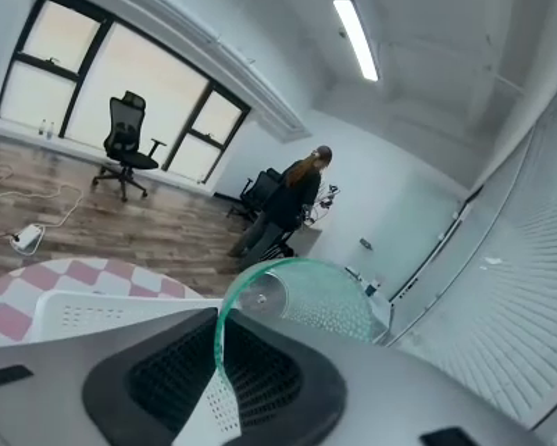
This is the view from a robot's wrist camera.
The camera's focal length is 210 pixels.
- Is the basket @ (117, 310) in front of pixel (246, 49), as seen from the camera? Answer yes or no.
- yes
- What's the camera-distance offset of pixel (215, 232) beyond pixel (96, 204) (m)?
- about 1.28 metres
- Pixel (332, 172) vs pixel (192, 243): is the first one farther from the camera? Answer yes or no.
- yes
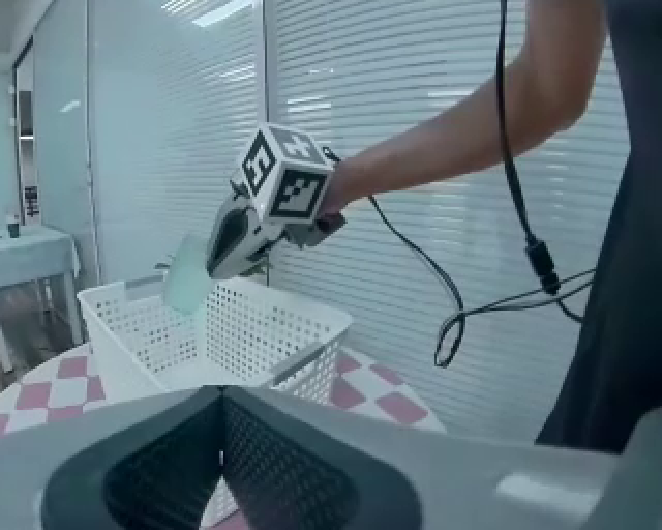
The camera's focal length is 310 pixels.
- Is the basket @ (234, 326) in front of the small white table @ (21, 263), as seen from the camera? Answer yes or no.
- yes
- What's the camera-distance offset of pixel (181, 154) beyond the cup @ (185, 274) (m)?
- about 0.52 metres
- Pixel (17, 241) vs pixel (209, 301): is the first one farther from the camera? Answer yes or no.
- yes
